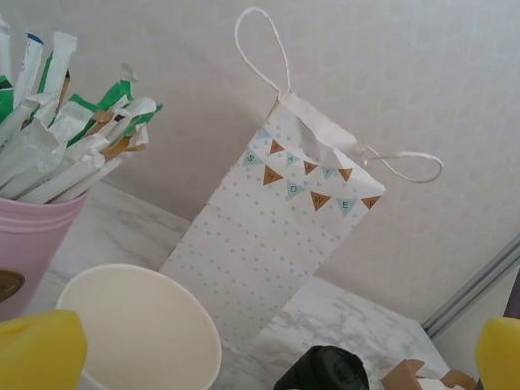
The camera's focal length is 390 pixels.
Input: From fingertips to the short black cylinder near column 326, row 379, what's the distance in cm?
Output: Around 35.0 centimeters
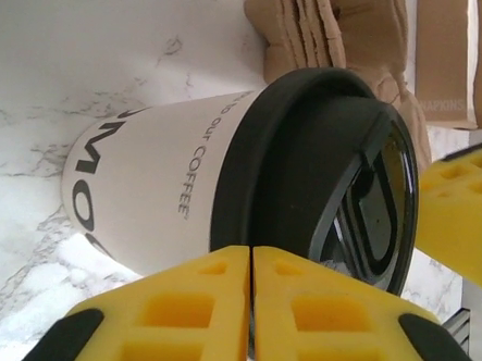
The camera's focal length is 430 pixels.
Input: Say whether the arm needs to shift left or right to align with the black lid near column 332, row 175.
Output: Right
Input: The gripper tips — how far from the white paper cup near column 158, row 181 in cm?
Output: Around 4.0 centimeters
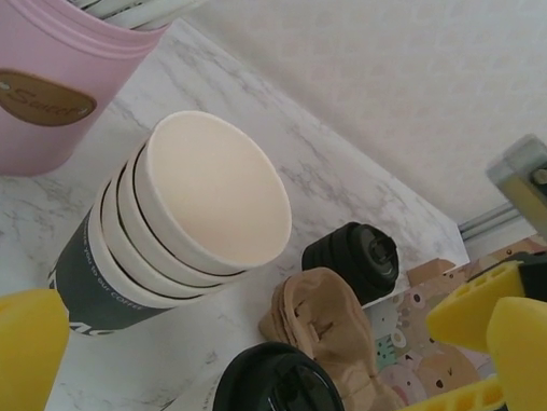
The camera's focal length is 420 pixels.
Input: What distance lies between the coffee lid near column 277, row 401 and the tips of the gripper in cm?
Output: Around 13.8 centimeters
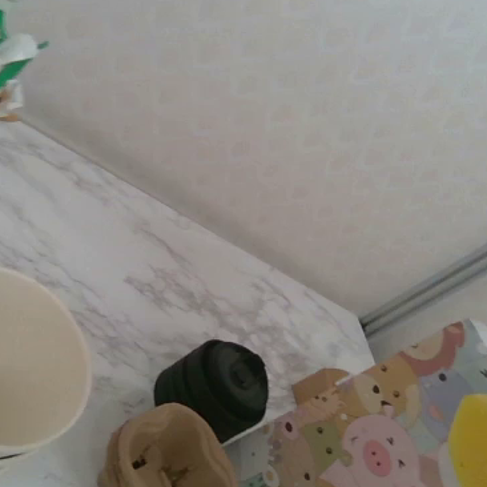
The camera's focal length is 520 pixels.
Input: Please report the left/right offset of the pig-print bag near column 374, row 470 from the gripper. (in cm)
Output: 14.0 centimeters right
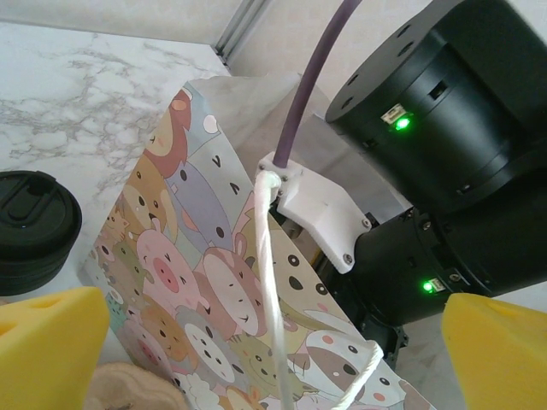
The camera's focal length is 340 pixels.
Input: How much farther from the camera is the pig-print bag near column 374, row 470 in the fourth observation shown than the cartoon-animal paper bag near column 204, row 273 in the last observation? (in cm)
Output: 19.8 centimeters
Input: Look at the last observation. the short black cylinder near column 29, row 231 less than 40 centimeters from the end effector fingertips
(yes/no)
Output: Yes
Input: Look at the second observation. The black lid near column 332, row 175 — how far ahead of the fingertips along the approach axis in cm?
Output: Around 1.0 centimeters
